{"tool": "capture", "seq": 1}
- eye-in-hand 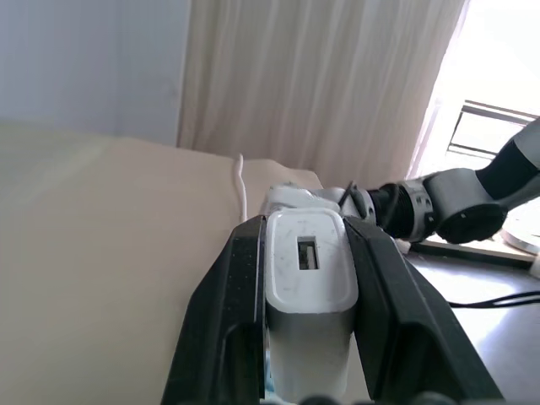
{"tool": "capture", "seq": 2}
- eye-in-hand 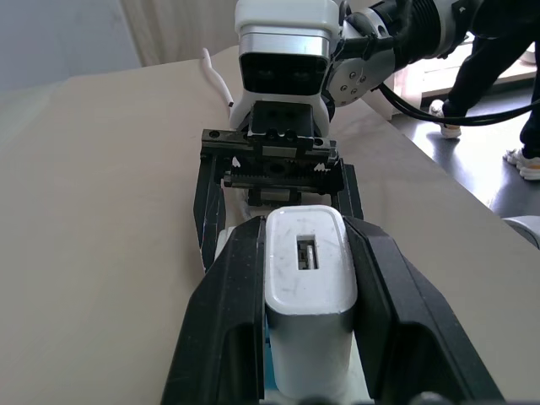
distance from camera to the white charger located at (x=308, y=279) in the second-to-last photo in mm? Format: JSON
{"answer_mm": 75}
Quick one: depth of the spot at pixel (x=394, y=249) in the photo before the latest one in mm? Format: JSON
{"answer_mm": 74}
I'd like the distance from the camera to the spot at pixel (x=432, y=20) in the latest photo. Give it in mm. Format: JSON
{"answer_mm": 243}
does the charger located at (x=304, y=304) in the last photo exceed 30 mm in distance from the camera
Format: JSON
{"answer": true}
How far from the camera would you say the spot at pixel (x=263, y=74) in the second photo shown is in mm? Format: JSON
{"answer_mm": 154}
